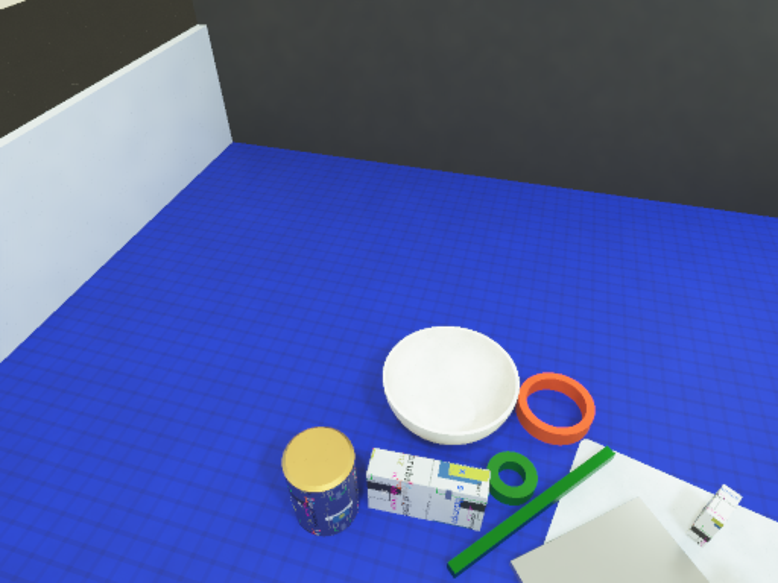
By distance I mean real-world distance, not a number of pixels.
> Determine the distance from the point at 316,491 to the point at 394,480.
9 centimetres.
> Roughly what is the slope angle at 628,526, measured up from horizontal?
0°.
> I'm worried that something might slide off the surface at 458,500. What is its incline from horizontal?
89°.
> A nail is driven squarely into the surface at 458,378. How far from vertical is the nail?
45°.
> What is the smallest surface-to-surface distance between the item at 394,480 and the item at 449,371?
3 centimetres.
